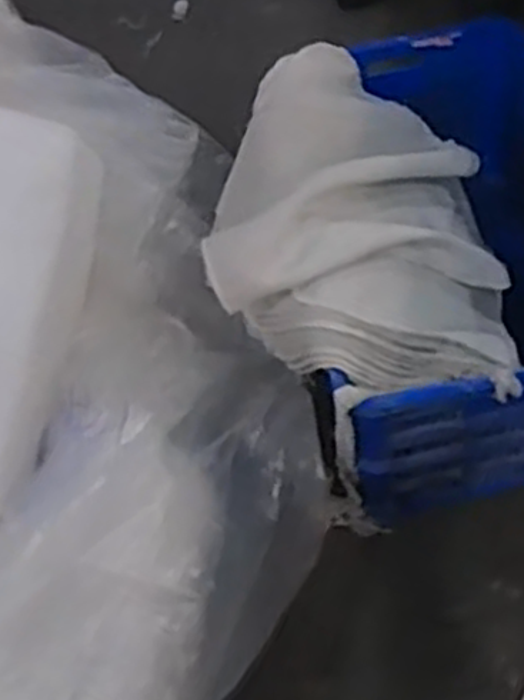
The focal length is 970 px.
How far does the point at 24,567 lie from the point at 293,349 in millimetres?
402

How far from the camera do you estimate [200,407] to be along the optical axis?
48.52 inches

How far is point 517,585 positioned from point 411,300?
50.3cm

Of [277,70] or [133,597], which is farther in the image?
[277,70]

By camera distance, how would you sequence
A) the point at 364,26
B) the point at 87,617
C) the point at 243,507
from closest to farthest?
the point at 87,617 → the point at 243,507 → the point at 364,26

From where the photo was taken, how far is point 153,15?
6.765 ft

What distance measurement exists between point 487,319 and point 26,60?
791 millimetres

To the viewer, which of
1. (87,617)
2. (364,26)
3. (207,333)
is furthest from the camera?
(364,26)

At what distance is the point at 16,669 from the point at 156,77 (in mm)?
1200

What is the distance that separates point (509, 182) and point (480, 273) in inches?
12.62

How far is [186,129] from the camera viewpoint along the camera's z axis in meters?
1.42

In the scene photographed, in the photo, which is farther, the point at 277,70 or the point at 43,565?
the point at 277,70

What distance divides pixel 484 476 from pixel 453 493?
6.6 centimetres

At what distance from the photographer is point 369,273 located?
120.8 cm

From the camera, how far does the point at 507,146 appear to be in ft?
5.01

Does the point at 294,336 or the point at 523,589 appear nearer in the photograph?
the point at 294,336

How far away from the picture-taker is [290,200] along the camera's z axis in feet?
3.97

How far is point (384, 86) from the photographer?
4.825 ft

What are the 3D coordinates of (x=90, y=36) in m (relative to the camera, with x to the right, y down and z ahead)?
(-0.353, -0.646, 1.992)

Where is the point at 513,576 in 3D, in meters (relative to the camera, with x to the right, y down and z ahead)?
(0.374, 0.335, 1.456)

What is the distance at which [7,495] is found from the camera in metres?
1.17

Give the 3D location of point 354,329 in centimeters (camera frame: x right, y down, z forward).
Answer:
(11.4, -2.6, 119.0)

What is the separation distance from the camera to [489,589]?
4.470ft
